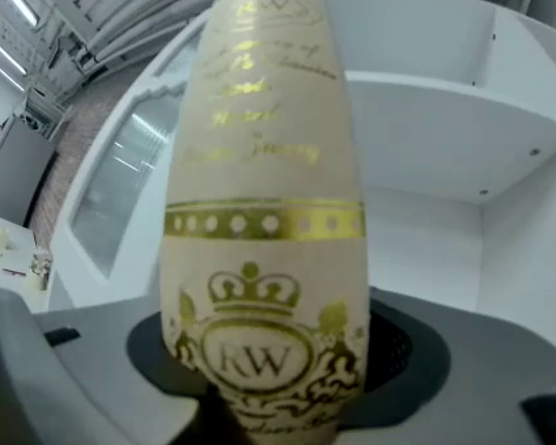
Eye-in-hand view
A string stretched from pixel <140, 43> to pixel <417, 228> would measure 2.07 m.
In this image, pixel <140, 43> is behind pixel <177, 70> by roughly 0.75 m.
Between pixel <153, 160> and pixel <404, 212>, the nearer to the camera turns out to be pixel <153, 160>.
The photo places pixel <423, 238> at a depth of 0.31 m.
